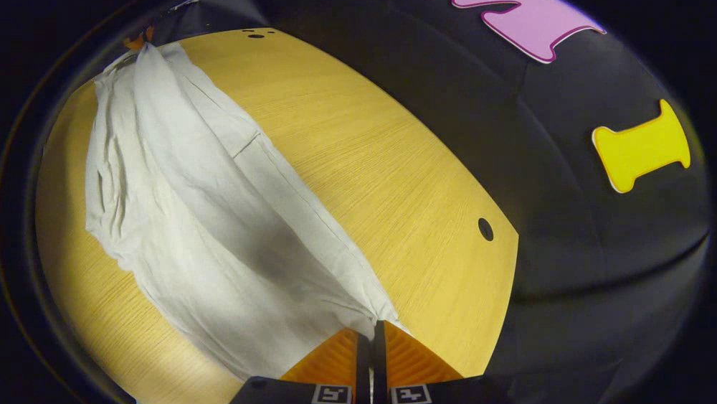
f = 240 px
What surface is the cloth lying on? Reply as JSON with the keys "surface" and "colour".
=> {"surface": "wood-grained tabletop", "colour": "yellow"}
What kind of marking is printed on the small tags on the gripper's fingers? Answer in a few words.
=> Black and white square markers
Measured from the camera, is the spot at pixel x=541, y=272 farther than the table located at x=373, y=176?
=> Yes
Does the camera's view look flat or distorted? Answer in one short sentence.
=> The view is strongly curved, as if through a fisheye lens, with dark corners.
